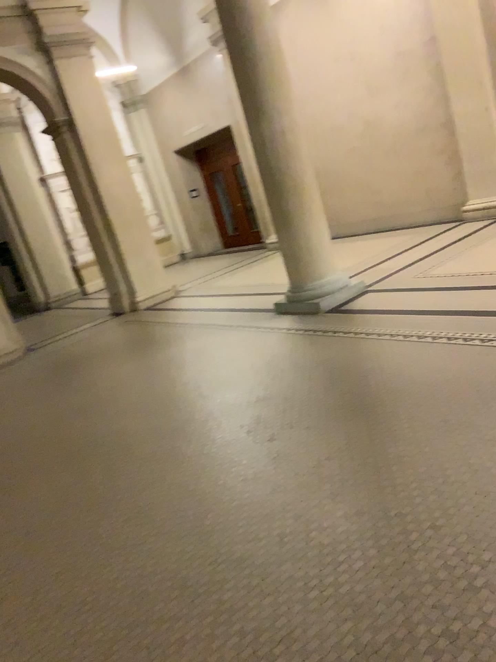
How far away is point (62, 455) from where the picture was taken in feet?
12.5

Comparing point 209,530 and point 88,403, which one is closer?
point 209,530

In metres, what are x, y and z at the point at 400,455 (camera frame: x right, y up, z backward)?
(0.73, -0.63, -2.63)

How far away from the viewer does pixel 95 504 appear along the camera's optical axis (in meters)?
3.01

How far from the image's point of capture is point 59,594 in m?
2.34

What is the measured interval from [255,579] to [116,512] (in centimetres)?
105

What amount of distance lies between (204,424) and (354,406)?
3.32 feet

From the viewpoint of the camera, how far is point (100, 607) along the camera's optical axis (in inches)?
86.1

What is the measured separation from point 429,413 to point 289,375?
1344 millimetres

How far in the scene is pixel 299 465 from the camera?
111 inches

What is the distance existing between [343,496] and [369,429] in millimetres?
602

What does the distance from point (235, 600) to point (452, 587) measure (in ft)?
2.50

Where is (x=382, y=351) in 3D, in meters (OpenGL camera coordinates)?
(0.98, -0.20, -3.99)

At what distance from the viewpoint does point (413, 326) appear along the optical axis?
4293mm

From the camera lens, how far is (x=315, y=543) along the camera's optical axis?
219 centimetres

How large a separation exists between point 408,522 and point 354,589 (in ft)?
1.27

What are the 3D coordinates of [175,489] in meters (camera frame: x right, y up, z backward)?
(-0.38, -0.88, -2.92)

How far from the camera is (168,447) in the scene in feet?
11.3

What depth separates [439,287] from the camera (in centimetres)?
500
